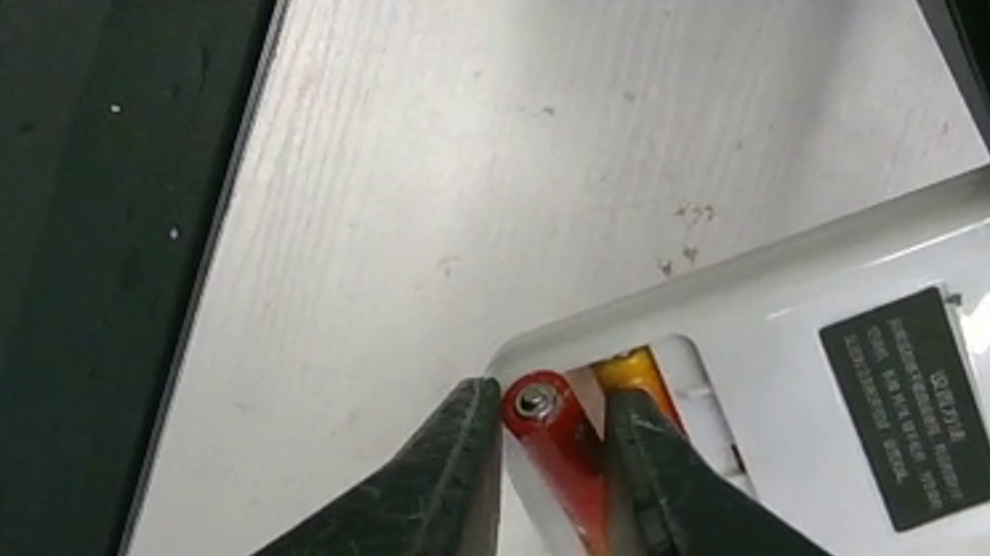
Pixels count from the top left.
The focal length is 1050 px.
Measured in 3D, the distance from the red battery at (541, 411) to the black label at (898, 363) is 5.0 cm.
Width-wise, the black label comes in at 1.7 cm.
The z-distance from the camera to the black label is 14.5 cm.
